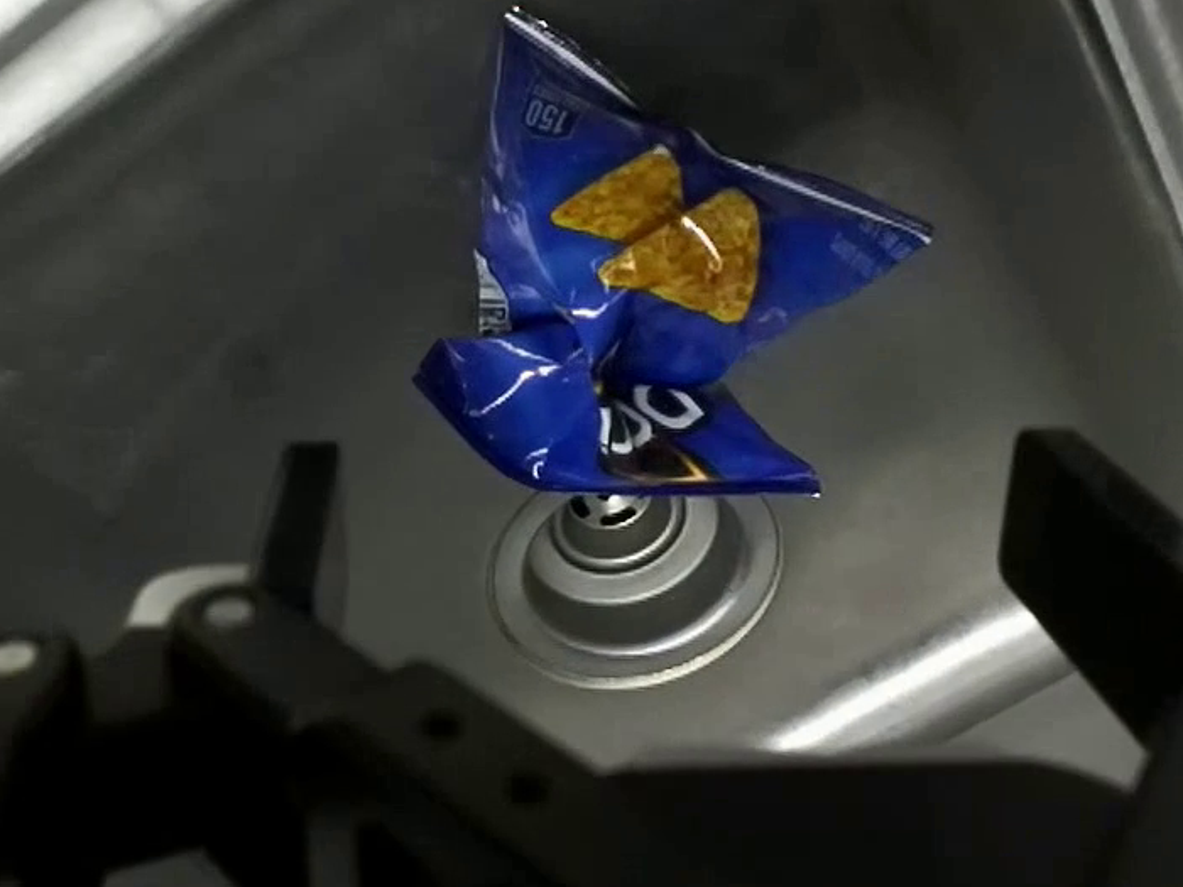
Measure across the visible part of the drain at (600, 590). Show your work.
Physical size: about 11.3 cm
Opposite edges: (490, 588), (771, 594)
Size in the image = sqrt((771 - 490)^2 + (594 - 588)^2) = 281 px
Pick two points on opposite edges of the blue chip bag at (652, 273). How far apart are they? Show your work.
Physical size: about 11.1 cm
Opposite edges: (557, 490), (709, 145)
Size in the image = sqrt((709 - 557)^2 + (490 - 145)^2) = 377 px
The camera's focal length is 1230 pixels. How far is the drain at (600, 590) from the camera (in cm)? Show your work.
Depth = focal length * physical size / size in the image = 1230 * 11.3 / 281 = 49.5 cm
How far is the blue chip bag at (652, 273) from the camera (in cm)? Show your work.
Depth = focal length * physical size / size in the image = 1230 * 11.1 / 377 = 36.2 cm
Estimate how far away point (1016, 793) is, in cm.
9.0
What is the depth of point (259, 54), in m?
0.360
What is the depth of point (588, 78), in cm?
35.8
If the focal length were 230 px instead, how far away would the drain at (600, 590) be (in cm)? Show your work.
Depth = focal length * physical size / size in the image = 230 * 11.3 / 281 = 9.2 cm
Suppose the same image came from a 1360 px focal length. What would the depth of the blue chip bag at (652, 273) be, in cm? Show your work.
Depth = focal length * physical size / size in the image = 1360 * 11.1 / 377 = 40.0 cm
